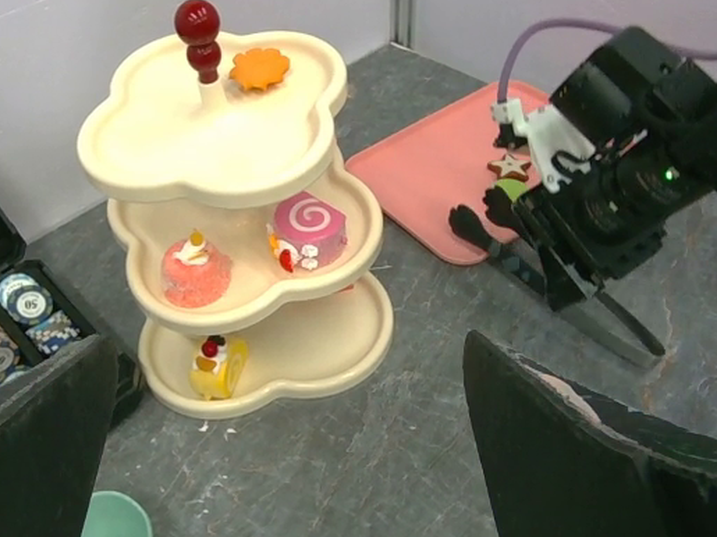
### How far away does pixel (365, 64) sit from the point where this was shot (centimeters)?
91.8 centimeters from the camera.

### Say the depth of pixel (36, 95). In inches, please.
Around 25.1 inches.

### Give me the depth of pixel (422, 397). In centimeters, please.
It's 54.4 centimeters away.

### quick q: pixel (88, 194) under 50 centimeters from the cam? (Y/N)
N.

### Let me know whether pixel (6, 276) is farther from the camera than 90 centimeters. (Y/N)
N.

